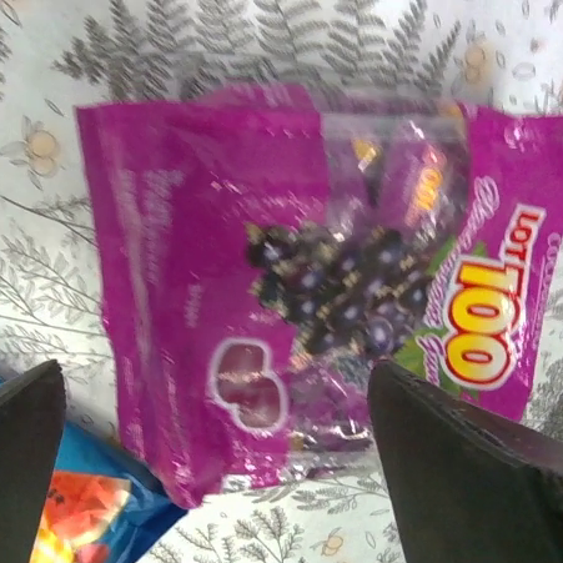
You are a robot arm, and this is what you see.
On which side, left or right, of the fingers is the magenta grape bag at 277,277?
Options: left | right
right
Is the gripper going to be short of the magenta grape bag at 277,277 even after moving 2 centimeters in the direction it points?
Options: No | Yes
Yes
